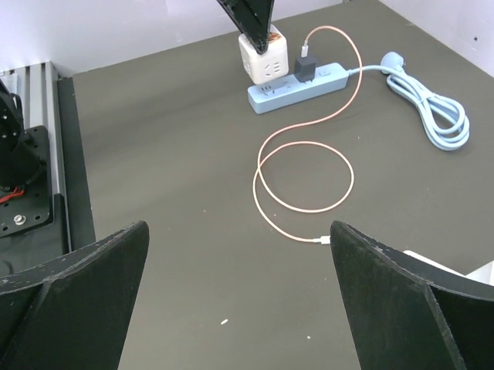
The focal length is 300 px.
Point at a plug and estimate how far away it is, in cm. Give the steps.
Pixel: (266, 67)
Edges: (242, 62), (287, 47)
Apparent size = sqrt((287 - 242)**2 + (62 - 47)**2) = 47 px
Actual size ~ 6.7 cm
Depth = focal length * actual size / apparent size = 300 * 6.7 / 47 = 42.8 cm
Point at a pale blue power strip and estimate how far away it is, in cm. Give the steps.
Pixel: (276, 94)
Edges: (249, 102), (348, 72)
Apparent size = sqrt((348 - 249)**2 + (102 - 72)**2) = 103 px
Actual size ~ 17.8 cm
Depth = focal length * actual size / apparent size = 300 * 17.8 / 103 = 51.8 cm
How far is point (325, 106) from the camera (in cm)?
50.6
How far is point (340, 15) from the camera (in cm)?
67.3
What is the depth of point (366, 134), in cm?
46.7
